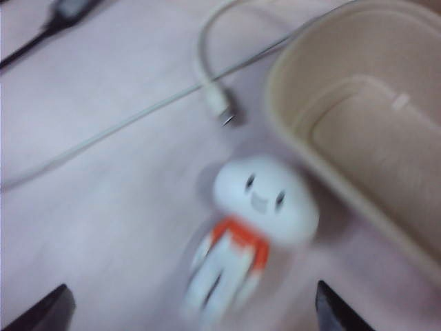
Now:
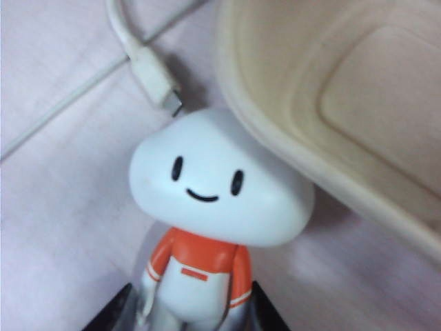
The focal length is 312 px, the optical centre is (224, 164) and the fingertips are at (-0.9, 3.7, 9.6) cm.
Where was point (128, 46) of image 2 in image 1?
[203, 80]
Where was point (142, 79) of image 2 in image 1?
[208, 101]
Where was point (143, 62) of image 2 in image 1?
[212, 91]
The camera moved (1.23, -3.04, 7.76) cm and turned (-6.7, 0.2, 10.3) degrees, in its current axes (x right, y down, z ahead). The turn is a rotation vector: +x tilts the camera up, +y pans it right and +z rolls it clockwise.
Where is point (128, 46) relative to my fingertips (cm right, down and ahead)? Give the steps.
Match in image 1: (203, 80)
Lens distortion: small
Without the rotation = (203, 80) rotated by (6.7, -0.2, -10.3) degrees = (182, 45)
Parallax in x = 182 - 128 = 54 px
Pixels from centre = 182 - 224 = -42 px
Depth = (focal length × move right - pixels from centre × move ahead) / parallax = (312 × 1.23 - (-42) × 7.76) / 54 = (383.76 - (-325.92)) / 54 = 709.68 / 54 = 13.1 cm
Right of the camera = (x - centre x) × depth / focal length = (128 - 224) × 13.1 / 312 = -4.0 cm
Down from the camera = (y - centre y) × depth / focal length = (46 - 164) × 13.1 / 312 = -5.0 cm
From the fingertips = (right, down, depth) - fingertips = (-4.0, -5.0, 13.1) - (-0.9, 3.7, 9.6) = (-3.1, -8.7, 3.5) cm
If I closed now, would that point be between the fingertips? no
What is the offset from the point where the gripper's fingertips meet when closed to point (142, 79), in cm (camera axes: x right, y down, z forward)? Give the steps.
Match in image 1: (208, 101)
Lens distortion: small
Without the rotation = (208, 101) rotated by (6.7, -0.2, -10.3) degrees = (192, 66)
Parallax in x = 192 - 142 = 50 px
Pixels from centre = 192 - 224 = -32 px
Depth = (focal length × move right - pixels from centre × move ahead) / parallax = (312 × 1.23 - (-32) × 7.76) / 50 = (383.76 - (-248.32)) / 50 = 632.08 / 50 = 12.6 cm
Right of the camera = (x - centre x) × depth / focal length = (142 - 224) × 12.6 / 312 = -3.3 cm
Down from the camera = (y - centre y) × depth / focal length = (79 - 164) × 12.6 / 312 = -3.4 cm
From the fingertips = (right, down, depth) - fingertips = (-3.3, -3.4, 12.6) - (-0.9, 3.7, 9.6) = (-2.4, -7.1, 3.0) cm
If I closed now, would that point be between the fingertips? no
